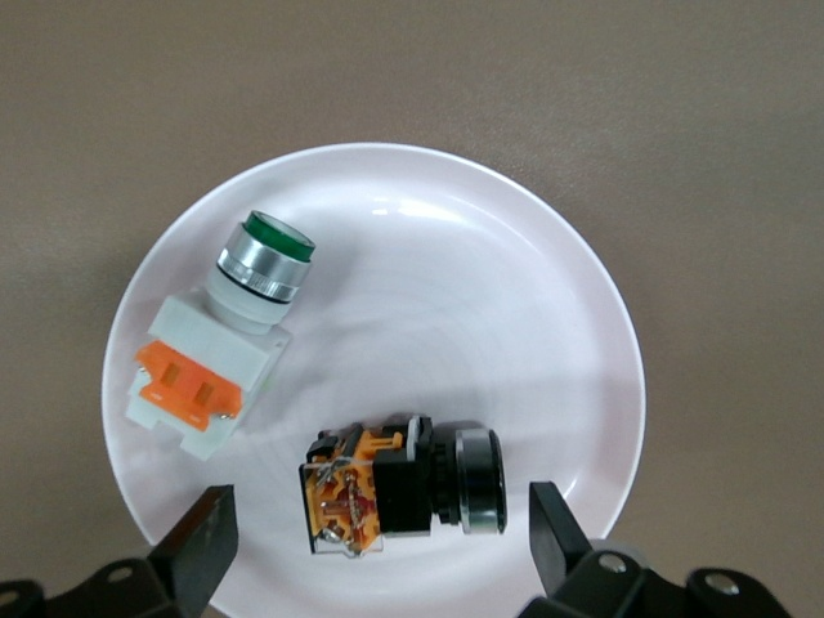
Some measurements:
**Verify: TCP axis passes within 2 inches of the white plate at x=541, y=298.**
nope

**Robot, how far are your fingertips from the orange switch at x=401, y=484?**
0.3 inches

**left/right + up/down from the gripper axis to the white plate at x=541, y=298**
right by 2.2 inches; up by 2.5 inches

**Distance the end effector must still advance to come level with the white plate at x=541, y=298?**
0.6 inches

